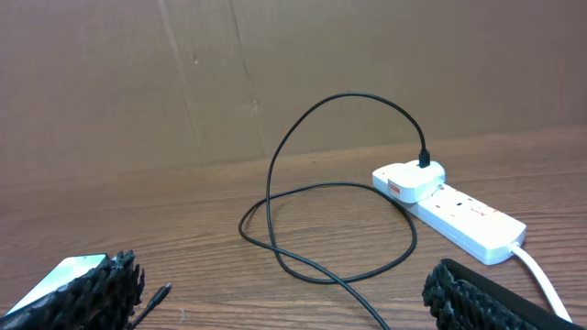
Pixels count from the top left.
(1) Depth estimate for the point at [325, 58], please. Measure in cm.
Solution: Approx. 56.8 cm.
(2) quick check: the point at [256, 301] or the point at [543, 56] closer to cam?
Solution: The point at [256, 301].
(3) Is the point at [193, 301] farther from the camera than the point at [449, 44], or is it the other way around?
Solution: The point at [449, 44].
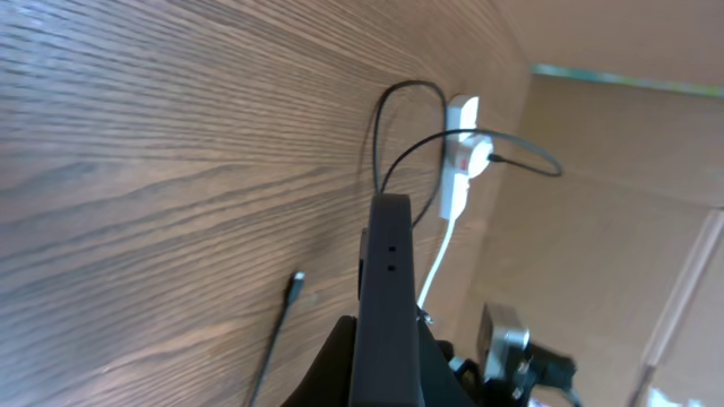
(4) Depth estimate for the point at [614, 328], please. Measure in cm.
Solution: Approx. 87.6 cm.
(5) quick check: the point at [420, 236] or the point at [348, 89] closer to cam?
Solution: The point at [348, 89].
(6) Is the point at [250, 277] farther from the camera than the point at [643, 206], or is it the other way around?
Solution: The point at [643, 206].
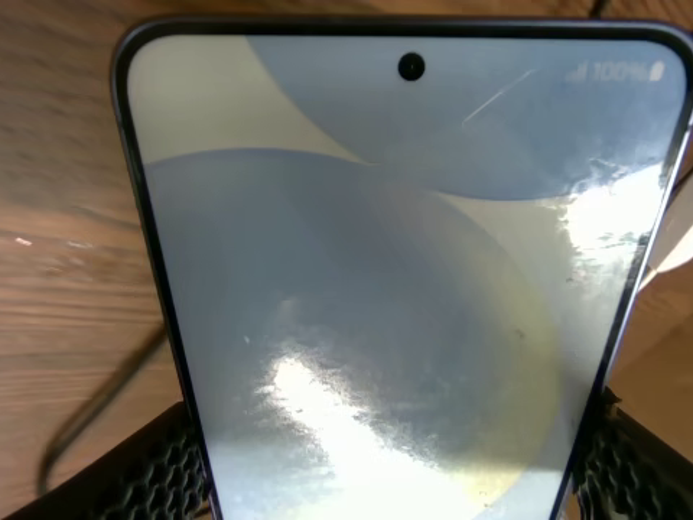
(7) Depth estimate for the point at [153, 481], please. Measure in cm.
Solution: Approx. 7.3 cm.
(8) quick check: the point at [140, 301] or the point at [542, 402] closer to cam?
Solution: The point at [542, 402].
